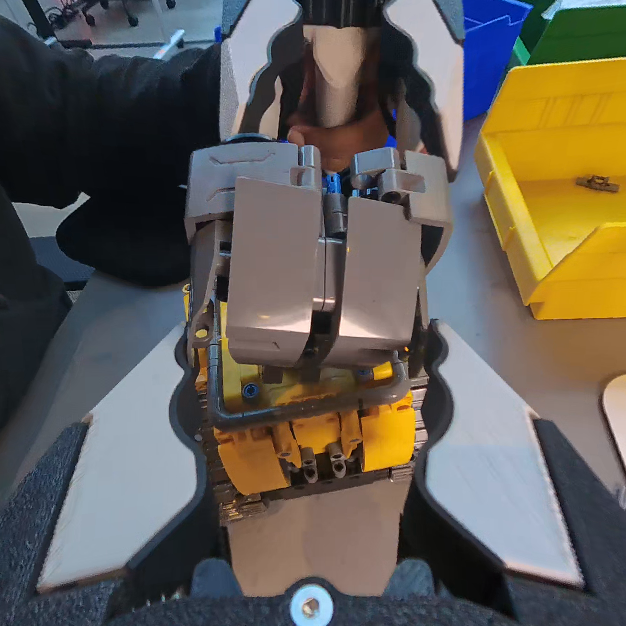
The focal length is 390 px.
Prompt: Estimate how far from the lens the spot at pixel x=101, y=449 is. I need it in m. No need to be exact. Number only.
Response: 0.08

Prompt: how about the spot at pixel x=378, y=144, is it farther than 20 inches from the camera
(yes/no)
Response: no

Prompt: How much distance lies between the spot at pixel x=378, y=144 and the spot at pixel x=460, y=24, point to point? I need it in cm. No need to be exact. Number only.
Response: 7

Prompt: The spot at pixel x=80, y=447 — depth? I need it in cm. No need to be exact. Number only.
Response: 8

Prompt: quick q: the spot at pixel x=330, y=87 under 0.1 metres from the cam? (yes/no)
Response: no

